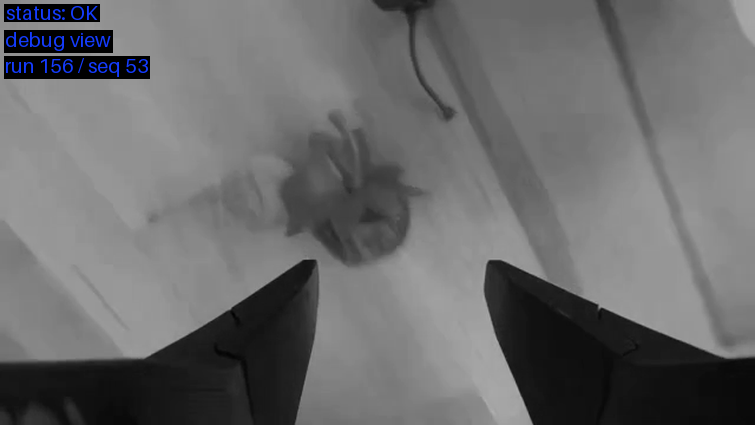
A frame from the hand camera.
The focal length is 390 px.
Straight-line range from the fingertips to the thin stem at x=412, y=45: 3 inches.
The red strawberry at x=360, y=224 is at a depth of 4 inches.
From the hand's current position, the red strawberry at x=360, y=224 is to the left.
